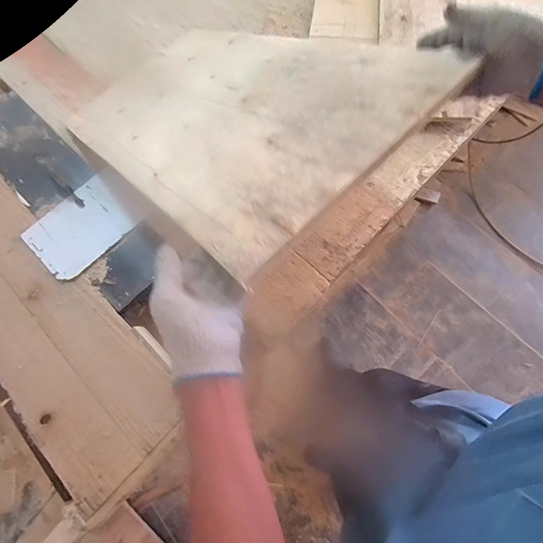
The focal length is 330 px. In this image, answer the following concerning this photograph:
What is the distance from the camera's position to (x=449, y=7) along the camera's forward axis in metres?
0.388

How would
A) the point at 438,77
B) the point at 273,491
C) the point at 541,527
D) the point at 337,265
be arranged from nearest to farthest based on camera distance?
the point at 541,527
the point at 438,77
the point at 337,265
the point at 273,491

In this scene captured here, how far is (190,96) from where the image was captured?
0.617 metres

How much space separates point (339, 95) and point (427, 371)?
1259mm

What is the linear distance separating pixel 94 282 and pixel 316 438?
108.9cm

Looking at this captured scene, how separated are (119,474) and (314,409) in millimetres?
958

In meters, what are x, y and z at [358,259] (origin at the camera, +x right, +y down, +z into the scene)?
(0.400, -0.055, 1.507)

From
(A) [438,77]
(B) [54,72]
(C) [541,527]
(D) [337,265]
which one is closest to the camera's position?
(C) [541,527]

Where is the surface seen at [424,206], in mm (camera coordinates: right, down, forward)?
(723, -306, 1560)

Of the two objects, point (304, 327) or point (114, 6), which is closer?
point (114, 6)

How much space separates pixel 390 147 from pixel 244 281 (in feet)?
0.719

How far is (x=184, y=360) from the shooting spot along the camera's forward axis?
30.6 centimetres

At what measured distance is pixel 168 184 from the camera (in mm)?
466

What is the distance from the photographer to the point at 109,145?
608mm

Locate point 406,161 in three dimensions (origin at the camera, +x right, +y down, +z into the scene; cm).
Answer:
(28.6, -23.4, 70.0)

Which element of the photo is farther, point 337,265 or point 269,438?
point 269,438

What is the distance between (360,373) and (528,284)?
79.9 centimetres

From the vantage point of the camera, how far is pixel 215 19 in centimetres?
90.3

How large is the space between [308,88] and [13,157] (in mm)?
715

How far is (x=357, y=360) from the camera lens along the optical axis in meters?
1.376

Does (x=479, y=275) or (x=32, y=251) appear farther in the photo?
(x=479, y=275)

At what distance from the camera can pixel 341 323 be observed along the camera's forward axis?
142.7cm

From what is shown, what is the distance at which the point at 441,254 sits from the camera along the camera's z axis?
1487 mm
